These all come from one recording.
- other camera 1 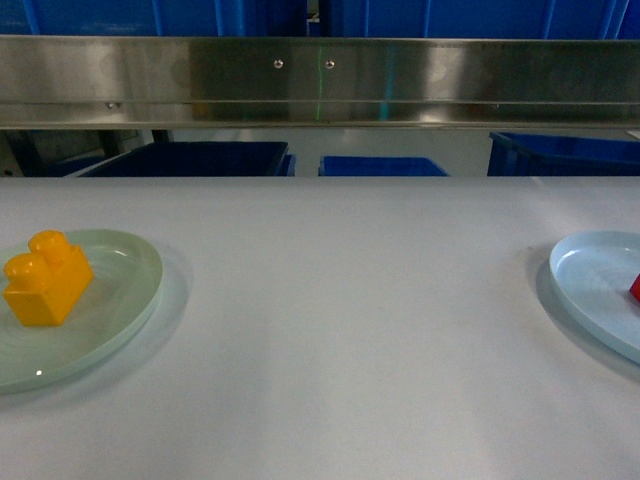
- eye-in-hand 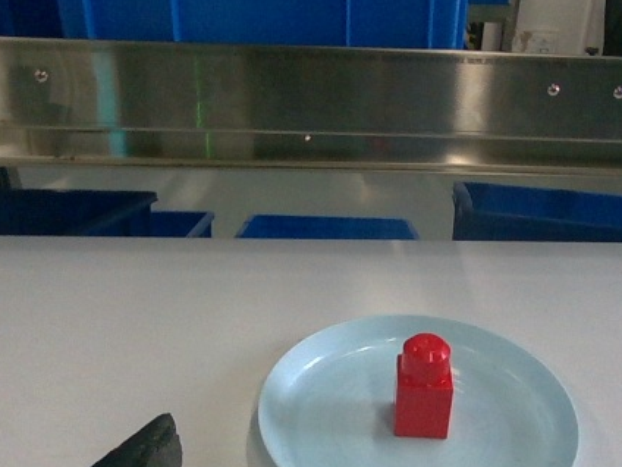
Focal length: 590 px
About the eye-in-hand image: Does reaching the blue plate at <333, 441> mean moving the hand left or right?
left

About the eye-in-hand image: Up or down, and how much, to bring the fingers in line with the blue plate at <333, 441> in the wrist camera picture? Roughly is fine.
down by 167 millimeters

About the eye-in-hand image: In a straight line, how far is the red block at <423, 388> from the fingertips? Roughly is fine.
~220 millimeters

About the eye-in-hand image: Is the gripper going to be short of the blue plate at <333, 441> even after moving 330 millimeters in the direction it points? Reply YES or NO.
NO

